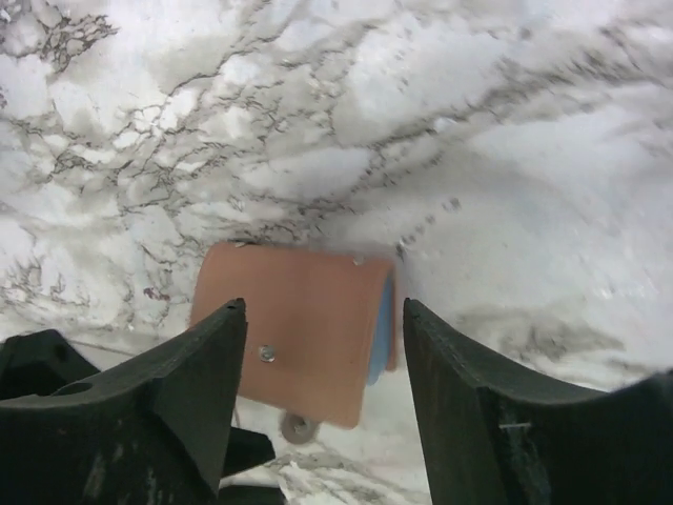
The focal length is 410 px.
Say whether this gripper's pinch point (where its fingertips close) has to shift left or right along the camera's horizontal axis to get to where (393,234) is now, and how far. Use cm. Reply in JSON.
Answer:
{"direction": "right", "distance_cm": 3.3}

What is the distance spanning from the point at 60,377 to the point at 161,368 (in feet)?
0.322

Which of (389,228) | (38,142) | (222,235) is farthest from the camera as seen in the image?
(38,142)

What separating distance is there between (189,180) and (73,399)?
20.0cm

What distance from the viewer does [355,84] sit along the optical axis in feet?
0.621

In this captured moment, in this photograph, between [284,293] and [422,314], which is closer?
[422,314]

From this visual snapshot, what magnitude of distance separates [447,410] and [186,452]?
0.058 m

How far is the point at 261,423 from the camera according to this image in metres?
0.307

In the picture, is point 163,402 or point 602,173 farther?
point 602,173

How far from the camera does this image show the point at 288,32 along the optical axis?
192mm

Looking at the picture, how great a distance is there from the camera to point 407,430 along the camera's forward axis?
0.833 feet

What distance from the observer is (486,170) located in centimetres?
18.1

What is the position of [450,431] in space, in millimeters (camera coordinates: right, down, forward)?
(23, 37, 86)

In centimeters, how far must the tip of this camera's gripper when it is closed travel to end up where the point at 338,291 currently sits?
5.3

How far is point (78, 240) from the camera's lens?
0.310 m

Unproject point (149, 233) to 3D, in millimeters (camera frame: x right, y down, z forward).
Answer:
(-128, -15, 277)

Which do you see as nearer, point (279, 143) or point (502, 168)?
point (502, 168)

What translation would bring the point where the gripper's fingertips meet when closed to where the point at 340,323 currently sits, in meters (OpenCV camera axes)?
(0.006, 0.013, 0.049)

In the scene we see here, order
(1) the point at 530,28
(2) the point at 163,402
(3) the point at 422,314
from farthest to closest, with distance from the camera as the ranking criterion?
1. (1) the point at 530,28
2. (3) the point at 422,314
3. (2) the point at 163,402

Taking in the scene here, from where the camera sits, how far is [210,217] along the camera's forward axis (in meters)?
0.251

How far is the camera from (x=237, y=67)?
0.209 meters

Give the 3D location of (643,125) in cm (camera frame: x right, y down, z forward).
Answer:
(11.5, -4.9, 15.4)

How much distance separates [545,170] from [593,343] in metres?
0.085

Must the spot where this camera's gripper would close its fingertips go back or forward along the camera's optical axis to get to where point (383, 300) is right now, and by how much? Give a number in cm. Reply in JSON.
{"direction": "forward", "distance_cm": 5.4}

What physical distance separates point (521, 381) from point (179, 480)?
0.073 m

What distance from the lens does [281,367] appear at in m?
0.208

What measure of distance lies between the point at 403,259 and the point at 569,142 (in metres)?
0.090
